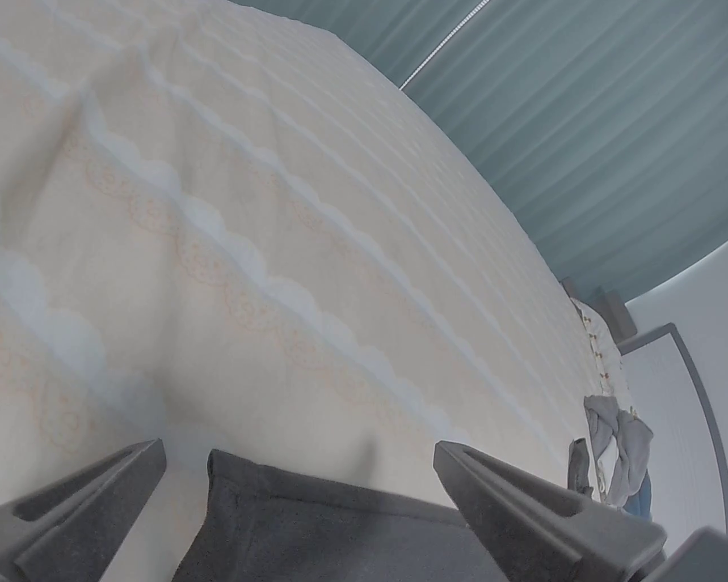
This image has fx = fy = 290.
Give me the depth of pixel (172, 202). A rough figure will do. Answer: 11 centimeters.
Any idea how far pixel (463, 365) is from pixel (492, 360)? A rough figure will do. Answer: 6 centimeters.
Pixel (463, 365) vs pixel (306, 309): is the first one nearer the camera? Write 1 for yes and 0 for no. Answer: 0
